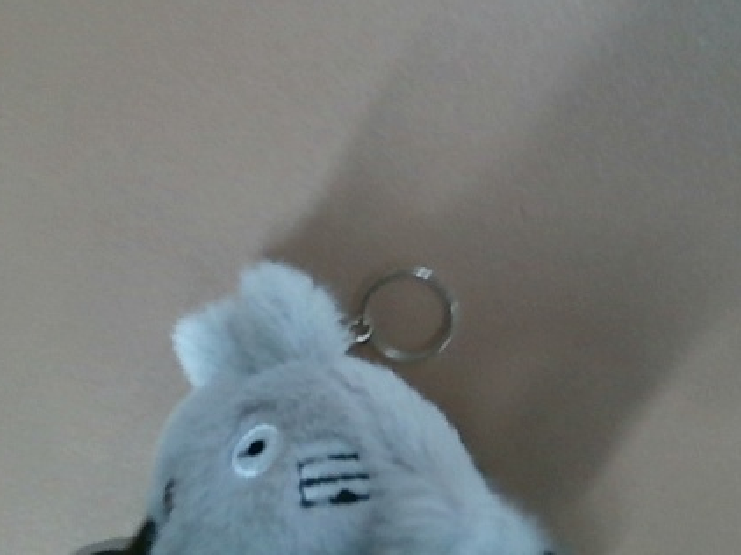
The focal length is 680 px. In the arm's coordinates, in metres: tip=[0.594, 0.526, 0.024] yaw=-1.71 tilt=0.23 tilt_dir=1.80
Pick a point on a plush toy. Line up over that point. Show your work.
Plush toy: at (330, 531)
Spot straight below the gripper: (353, 444)
Gap right in the image ≈ 0.015 m (as if seen from straight overhead; perspective puts the point's pixel left of the landing spot)
Gap up in the image ≈ 0.026 m (as if seen from straight overhead; perspective puts the point's pixel below the landing spot)
Image right, in the arm's axes = (cos(yaw), sin(yaw)) = (cos(-1.71), sin(-1.71)) = (-0.139, -0.990)
Image up, in the arm's axes = (-sin(yaw), cos(yaw)) = (0.990, -0.139)
Move = gap right × image right + gap up × image up = 0.015 × (-0.139, -0.990) + 0.026 × (0.990, -0.139) = (0.024, -0.018) m
New position = tip + move = (0.594, 0.526) + (0.024, -0.018) = (0.618, 0.508) m
Distance to move = √(0.024² + (-0.018)²) = 0.030 m
Lined up before moving (within 0.02 m)? 0.030 ≥ 0.02, so no
